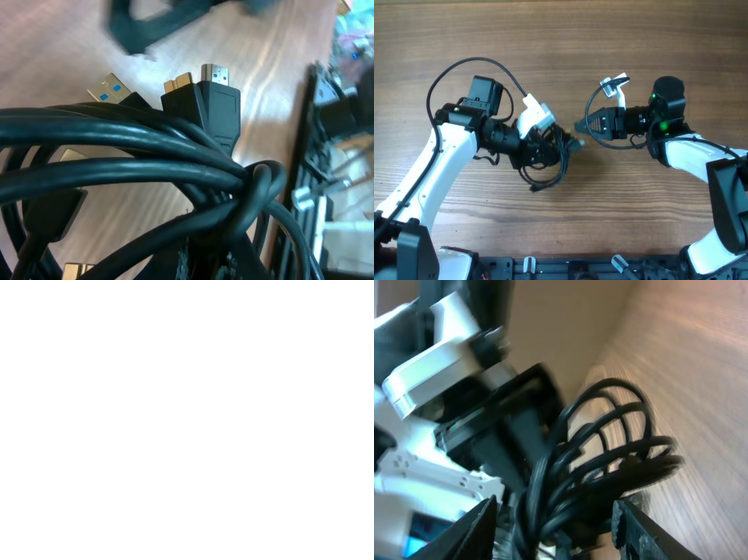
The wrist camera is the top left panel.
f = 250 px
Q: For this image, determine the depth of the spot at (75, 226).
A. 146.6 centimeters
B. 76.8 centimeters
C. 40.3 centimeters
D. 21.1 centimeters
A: D
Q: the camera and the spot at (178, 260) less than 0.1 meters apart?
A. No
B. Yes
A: B
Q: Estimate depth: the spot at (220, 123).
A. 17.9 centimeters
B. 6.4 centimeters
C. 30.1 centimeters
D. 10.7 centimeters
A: D
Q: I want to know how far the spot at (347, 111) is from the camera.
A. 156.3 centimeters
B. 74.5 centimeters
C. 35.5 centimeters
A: C
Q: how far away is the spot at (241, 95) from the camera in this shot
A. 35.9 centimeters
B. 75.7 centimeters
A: A
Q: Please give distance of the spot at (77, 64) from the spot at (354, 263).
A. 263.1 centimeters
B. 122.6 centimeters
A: A
